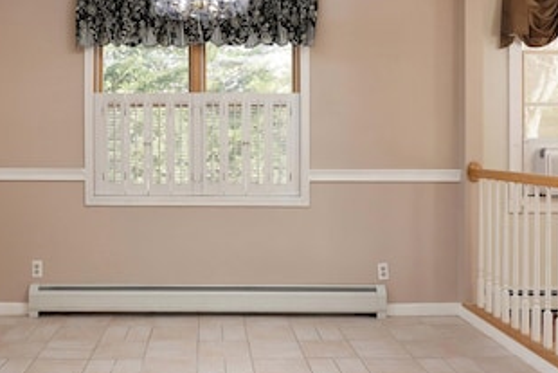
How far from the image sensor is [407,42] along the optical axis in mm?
4664

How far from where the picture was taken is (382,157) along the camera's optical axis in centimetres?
471

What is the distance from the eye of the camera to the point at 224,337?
4.10m

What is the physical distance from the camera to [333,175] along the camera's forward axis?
4670 mm

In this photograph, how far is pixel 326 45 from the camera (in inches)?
182

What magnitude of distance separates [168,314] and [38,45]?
2.05 metres

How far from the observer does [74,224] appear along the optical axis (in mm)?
4501

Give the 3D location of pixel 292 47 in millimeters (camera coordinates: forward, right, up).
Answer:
(4642, 85, 963)

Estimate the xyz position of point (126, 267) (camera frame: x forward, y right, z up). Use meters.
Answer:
(4.56, -1.05, -0.56)

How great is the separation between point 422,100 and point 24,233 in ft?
9.46

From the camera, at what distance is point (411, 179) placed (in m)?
4.73

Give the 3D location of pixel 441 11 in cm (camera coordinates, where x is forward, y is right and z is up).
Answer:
(468, 109, 119)

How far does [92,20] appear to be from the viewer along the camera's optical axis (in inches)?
172

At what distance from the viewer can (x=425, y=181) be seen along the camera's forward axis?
4743 millimetres

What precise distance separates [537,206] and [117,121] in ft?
8.60

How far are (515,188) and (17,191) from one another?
317 cm

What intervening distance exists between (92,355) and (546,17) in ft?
12.0

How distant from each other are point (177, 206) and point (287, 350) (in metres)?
1.27
